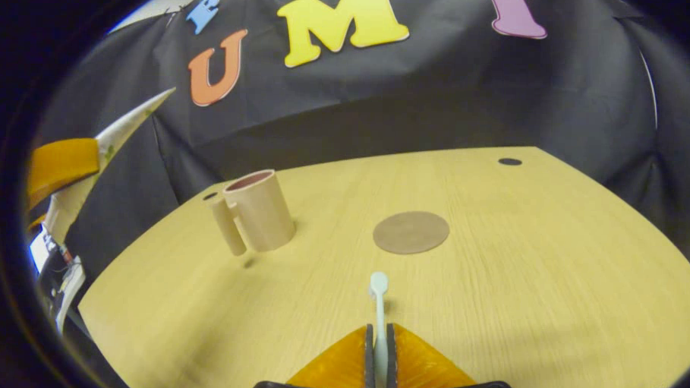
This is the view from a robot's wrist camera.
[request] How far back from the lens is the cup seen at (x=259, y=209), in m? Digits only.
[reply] 0.306
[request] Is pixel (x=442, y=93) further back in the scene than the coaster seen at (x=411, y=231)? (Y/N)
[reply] Y.
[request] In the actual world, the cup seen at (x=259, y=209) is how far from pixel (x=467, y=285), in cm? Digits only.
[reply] 26.3
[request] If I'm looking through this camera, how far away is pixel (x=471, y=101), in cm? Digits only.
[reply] 52.5
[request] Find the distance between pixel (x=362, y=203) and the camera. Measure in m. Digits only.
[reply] 0.411
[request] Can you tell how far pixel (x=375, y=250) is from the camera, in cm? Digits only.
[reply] 26.9
